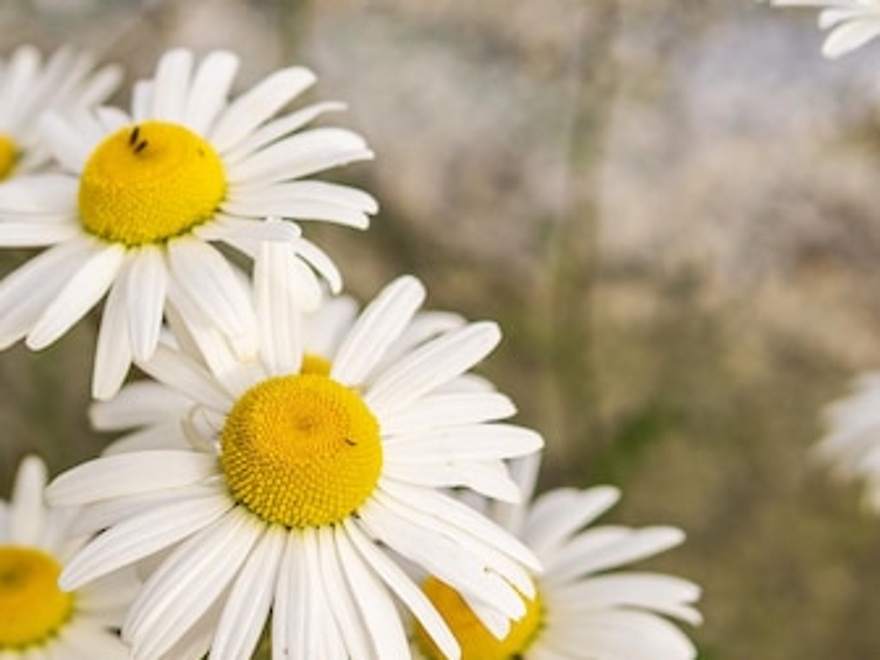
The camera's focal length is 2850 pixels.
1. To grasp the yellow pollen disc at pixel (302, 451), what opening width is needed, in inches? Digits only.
0.6
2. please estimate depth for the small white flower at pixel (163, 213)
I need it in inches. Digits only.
11.6
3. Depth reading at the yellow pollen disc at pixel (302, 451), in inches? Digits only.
10.8
